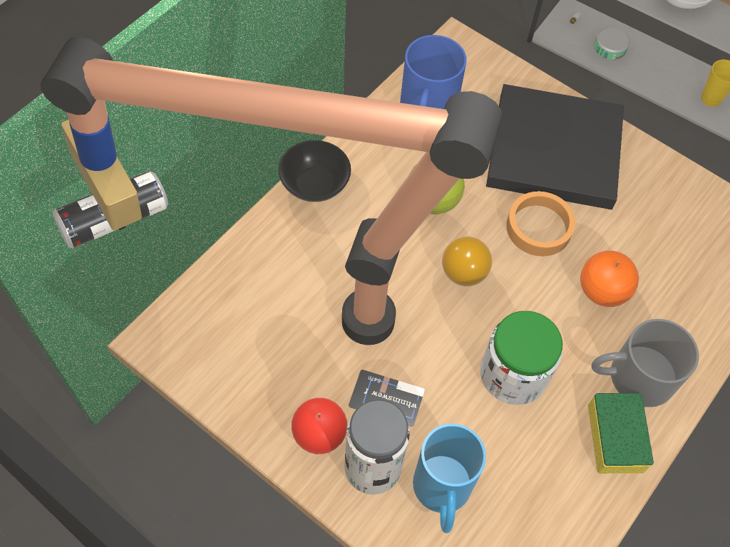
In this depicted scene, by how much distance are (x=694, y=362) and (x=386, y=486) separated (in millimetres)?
405

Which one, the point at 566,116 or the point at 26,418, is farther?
the point at 26,418

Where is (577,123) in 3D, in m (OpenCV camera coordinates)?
(0.314, -0.222, 1.357)

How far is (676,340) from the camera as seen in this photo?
1.16 metres

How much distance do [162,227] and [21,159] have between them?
1.378 feet

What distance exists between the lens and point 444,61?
1355 mm

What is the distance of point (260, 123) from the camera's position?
87.6 cm

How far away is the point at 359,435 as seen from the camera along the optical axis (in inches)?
38.77

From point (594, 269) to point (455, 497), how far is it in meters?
0.36

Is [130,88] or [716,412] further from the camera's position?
[716,412]

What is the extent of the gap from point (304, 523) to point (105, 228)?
0.85m

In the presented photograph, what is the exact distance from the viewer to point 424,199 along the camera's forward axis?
0.90 meters

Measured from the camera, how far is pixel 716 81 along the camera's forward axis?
2.22 meters

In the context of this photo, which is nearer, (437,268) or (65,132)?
(65,132)

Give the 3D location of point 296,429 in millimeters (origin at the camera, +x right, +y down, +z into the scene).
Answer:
(-82, 186, 1091)

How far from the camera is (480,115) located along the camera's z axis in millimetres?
809

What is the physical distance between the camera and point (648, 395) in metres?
1.14
